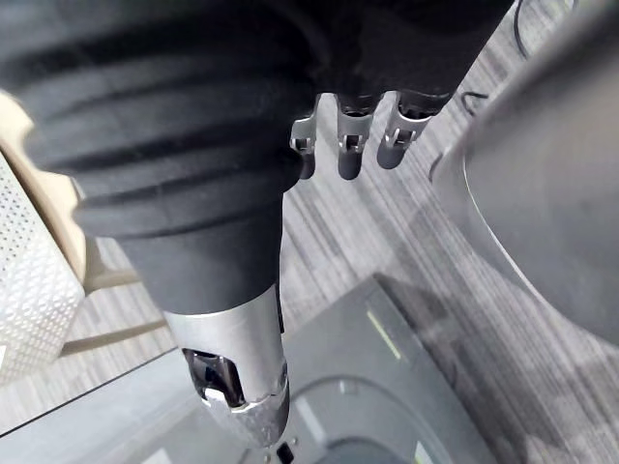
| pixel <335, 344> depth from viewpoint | 400 millimeters |
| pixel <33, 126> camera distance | 43 millimeters |
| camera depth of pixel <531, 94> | 119 millimeters |
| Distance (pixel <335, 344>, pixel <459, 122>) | 458 millimeters |
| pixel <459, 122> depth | 537 millimeters |
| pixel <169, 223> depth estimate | 48 millimeters |
